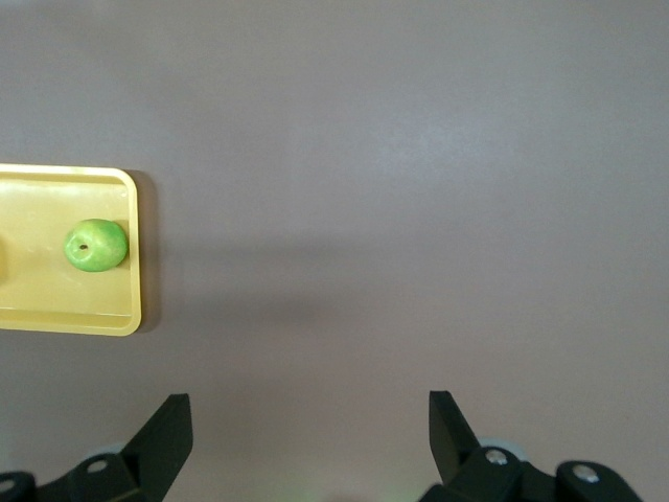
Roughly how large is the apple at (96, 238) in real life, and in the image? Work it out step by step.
Real size ≈ 7.6 cm
Edges: (96, 219), (96, 271)
Size in pixels = 271 - 219 = 52 px
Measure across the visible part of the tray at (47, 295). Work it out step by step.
Real size ≈ 25.7 cm
Edges: (70, 167), (70, 332)
Size in pixels = 332 - 167 = 165 px
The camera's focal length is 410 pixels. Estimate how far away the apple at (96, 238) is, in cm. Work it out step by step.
Depth = focal length × real size / size in pixels = 410 × 7.6 / 52 = 59.9 cm
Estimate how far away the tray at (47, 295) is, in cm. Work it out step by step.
Depth = focal length × real size / size in pixels = 410 × 25.7 / 165 = 63.9 cm
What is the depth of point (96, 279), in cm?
65.1
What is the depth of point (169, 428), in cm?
13.0
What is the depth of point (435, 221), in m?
0.608
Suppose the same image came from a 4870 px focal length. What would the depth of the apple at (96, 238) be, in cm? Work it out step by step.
Depth = focal length × real size / size in pixels = 4870 × 7.6 / 52 = 711.8 cm
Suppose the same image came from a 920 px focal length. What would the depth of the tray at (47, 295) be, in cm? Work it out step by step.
Depth = focal length × real size / size in pixels = 920 × 25.7 / 165 = 143.3 cm
